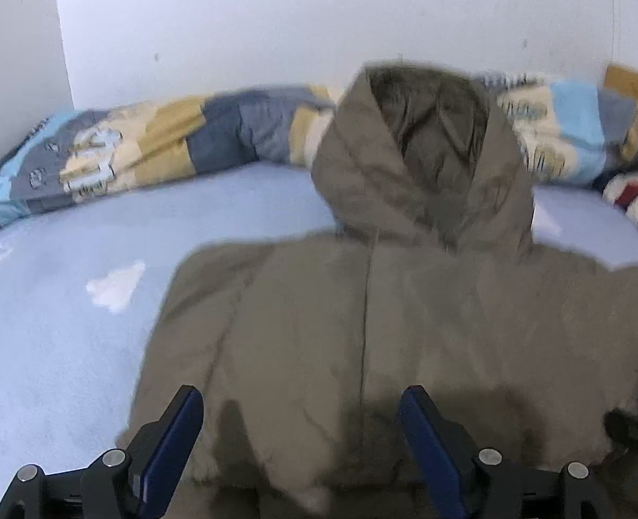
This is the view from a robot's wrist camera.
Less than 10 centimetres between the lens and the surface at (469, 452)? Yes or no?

Yes.

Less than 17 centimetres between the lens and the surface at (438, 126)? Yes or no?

No.

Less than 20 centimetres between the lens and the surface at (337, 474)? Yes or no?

Yes.

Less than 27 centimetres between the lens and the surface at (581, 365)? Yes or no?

Yes.

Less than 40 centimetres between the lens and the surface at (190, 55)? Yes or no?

No.

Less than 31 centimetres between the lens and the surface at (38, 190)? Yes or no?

No.

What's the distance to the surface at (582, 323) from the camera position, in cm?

16.9 centimetres.

